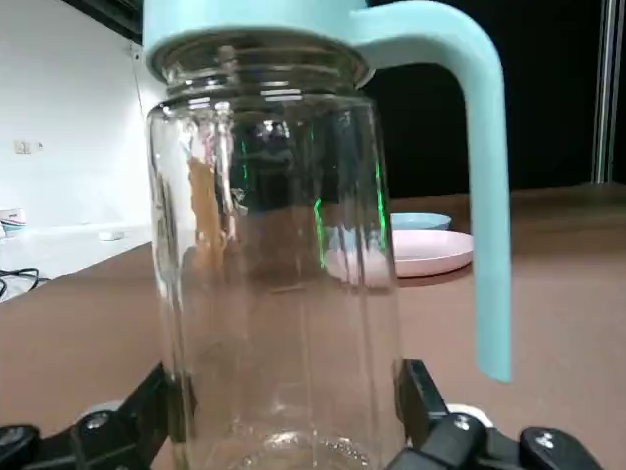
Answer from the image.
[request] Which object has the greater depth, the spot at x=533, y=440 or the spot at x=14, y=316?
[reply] spot at x=14, y=316
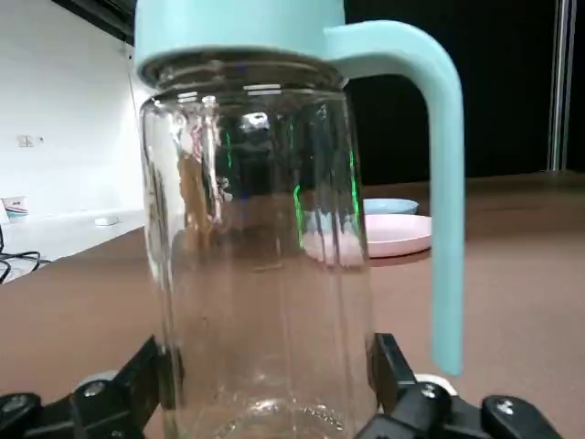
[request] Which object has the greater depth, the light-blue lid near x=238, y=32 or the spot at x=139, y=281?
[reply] spot at x=139, y=281
